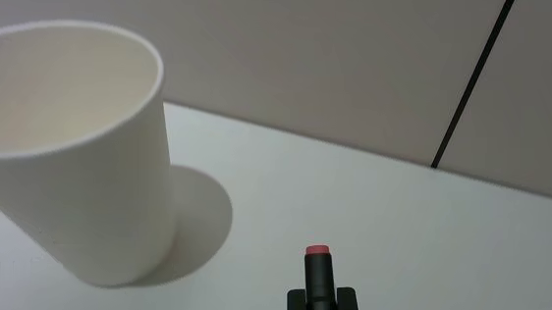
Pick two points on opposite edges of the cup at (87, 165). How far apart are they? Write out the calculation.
Real size: about 12.4 cm
Opposite edges: (87, 22), (87, 282)
Size in pixels = 282 - 22 = 260 px
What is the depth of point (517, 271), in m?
0.234
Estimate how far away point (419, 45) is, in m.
0.215
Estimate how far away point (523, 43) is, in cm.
20.3
